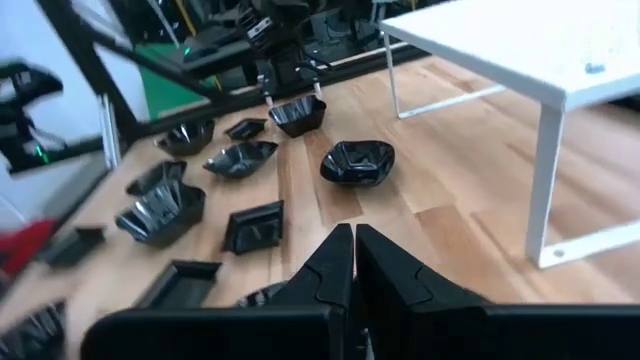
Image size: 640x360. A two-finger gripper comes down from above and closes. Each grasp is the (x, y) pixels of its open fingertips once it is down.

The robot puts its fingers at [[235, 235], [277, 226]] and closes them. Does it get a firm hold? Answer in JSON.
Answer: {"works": false, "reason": "too_narrow"}

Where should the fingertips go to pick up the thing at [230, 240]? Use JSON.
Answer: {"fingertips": [[219, 239], [294, 223]]}

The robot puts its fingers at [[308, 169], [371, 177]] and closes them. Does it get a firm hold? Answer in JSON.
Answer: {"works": false, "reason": "finger_hits_object"}

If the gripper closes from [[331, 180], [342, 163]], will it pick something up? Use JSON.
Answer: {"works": false, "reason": "too_narrow"}

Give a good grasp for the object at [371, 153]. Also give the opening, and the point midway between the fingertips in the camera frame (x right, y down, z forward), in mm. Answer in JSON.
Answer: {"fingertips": [[319, 180], [395, 179]], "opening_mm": 90, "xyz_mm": [35, 0, 372]}

